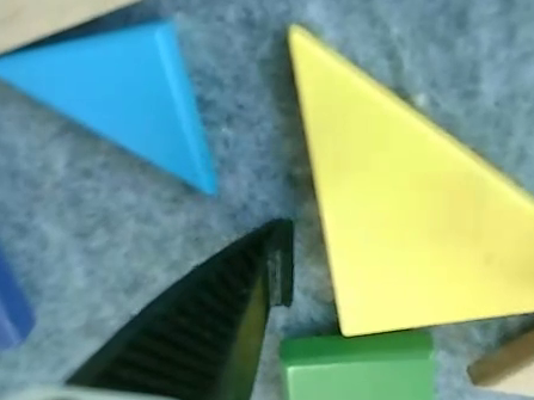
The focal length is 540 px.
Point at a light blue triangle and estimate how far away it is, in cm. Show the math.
Pixel: (122, 92)
Endpoints: (96, 134), (158, 21)
Apparent size = √((158 - 96)² + (134 - 21)²) = 129 px
Actual size ≈ 2.4 cm
Distance from the camera = focal length × actual size / apparent size = 540 × 2.4 / 129 = 10.0 cm
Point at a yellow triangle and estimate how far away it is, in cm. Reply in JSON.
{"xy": [422, 194], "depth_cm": 10.4}
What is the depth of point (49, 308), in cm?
12.3
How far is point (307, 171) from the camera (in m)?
0.113
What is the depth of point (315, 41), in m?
0.100
